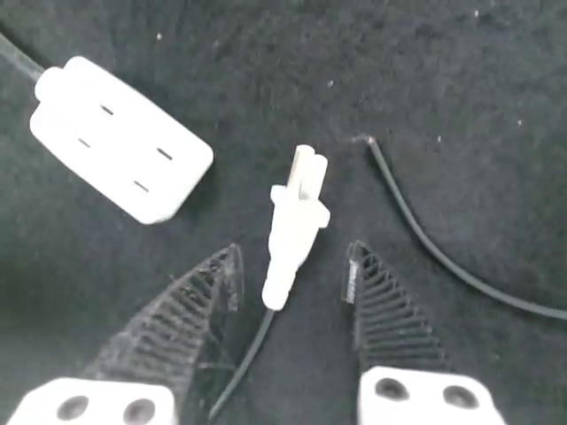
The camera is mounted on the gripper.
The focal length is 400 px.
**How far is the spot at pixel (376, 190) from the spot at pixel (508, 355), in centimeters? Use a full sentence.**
The spot at pixel (376, 190) and the spot at pixel (508, 355) are 7.3 cm apart.

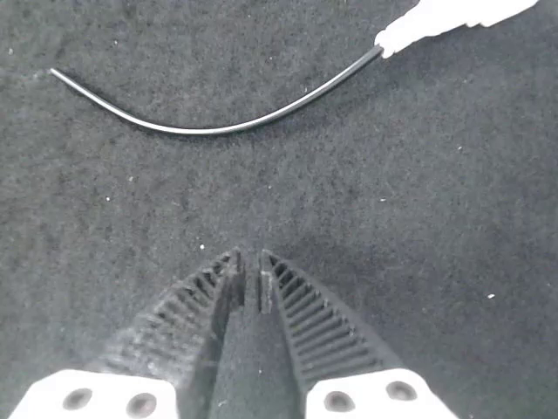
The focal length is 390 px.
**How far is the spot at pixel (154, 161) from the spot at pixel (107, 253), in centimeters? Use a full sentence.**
The spot at pixel (154, 161) and the spot at pixel (107, 253) are 3.7 cm apart.

